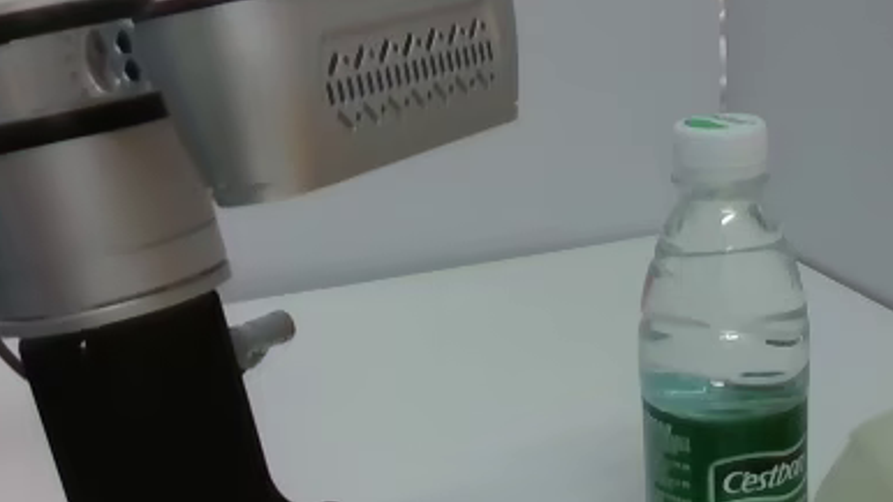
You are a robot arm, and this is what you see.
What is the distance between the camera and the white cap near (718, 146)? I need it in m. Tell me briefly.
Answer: The depth of the white cap near (718, 146) is 0.450 metres.
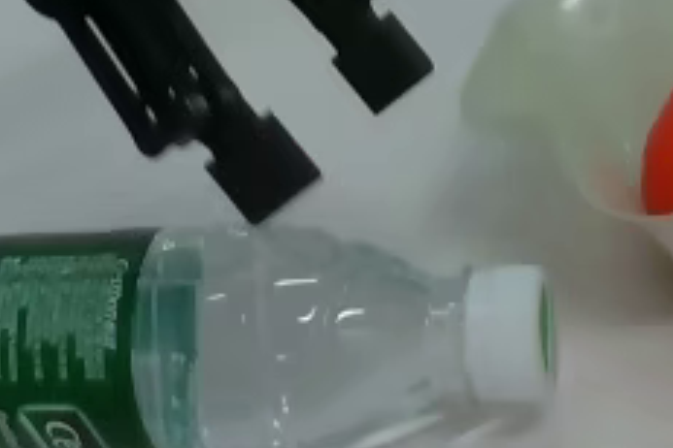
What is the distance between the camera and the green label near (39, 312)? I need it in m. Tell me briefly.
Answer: The depth of the green label near (39, 312) is 0.436 metres.
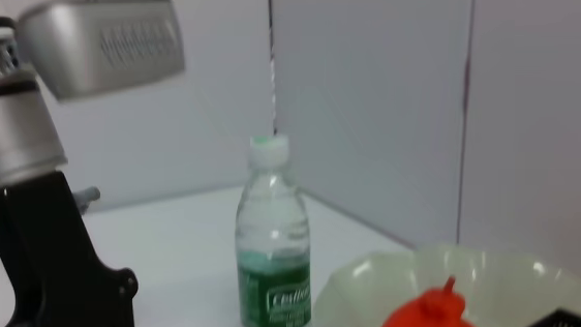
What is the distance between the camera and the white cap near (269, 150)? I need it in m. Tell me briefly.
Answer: The depth of the white cap near (269, 150) is 0.459 metres.
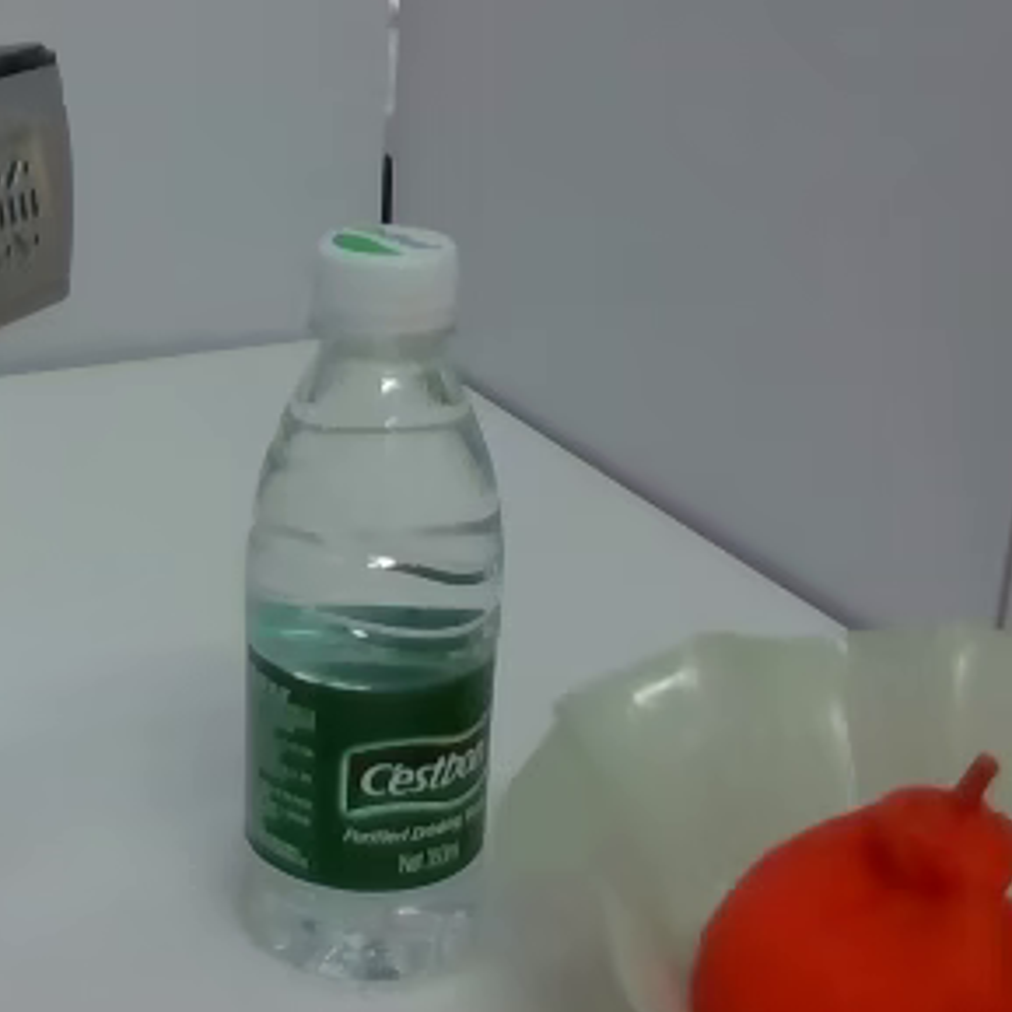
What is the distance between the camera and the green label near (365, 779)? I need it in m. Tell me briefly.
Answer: The depth of the green label near (365, 779) is 0.483 metres.
